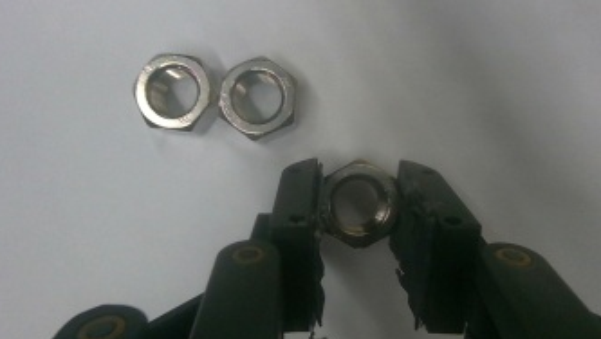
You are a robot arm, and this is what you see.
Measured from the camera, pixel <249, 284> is 6.5 centimeters away.
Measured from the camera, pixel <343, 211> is 9.7 centimeters away.
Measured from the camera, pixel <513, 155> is 11.5 centimeters away.
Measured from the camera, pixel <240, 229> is 11.9 centimeters away.
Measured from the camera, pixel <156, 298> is 12.0 centimeters away.
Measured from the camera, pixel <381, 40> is 11.8 centimeters away.
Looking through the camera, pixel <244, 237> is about 11.9 centimeters away.
